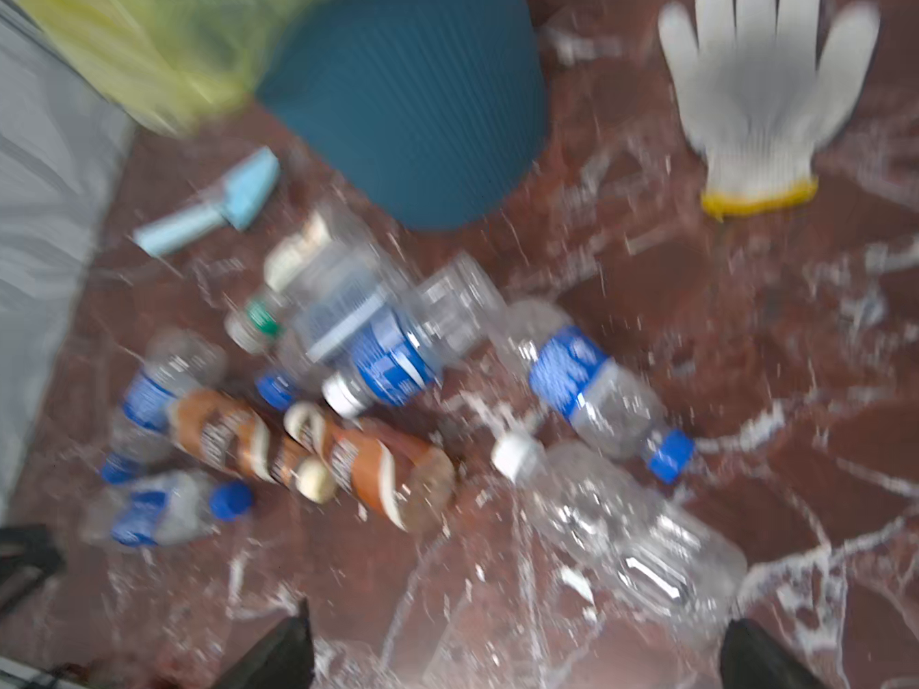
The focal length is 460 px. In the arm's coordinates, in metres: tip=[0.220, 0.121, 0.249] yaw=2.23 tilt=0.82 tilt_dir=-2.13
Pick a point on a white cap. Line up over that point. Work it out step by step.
White cap: pixel (516, 449)
Spot straight below the gripper: (621, 563)
Error right in the picture ≈ -0.068 m
Error up in the picture ≈ 0.066 m
Picture right, in the arm's axes = (cos(yaw), sin(yaw)) = (cos(2.23), sin(2.23)) = (-0.612, 0.790)
Picture up, in the arm's axes = (-sin(yaw), cos(yaw)) = (-0.790, -0.612)
Move = error right * picture right + error up * picture up = -0.068 * (-0.612, 0.790) + 0.066 * (-0.790, -0.612) = (-0.011, -0.094) m
New position = tip + move = (0.220, 0.121) + (-0.011, -0.094) = (0.209, 0.027) m
Distance to move = sqrt((-0.011)^2 + (-0.094)^2) = 0.095 m
Lined up before the move (within 0.02 m)? 0.095 >= 0.02, so no
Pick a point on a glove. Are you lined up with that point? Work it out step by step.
Glove: pixel (762, 110)
Spot straight below the gripper: (621, 563)
Error right in the picture ≈ 0.124 m
Error up in the picture ≈ 0.306 m
Picture right, in the arm's axes = (cos(yaw), sin(yaw)) = (cos(2.23), sin(2.23)) = (-0.612, 0.790)
Picture up, in the arm's axes = (-sin(yaw), cos(yaw)) = (-0.790, -0.612)
Move = error right * picture right + error up * picture up = 0.124 * (-0.612, 0.790) + 0.306 * (-0.790, -0.612) = (-0.318, -0.089) m
New position = tip + move = (0.220, 0.121) + (-0.318, -0.089) = (-0.098, 0.032) m
Distance to move = sqrt((-0.318)^2 + (-0.089)^2) = 0.330 m
Lined up (within 0.02 m)? 0.330 >= 0.02, so no
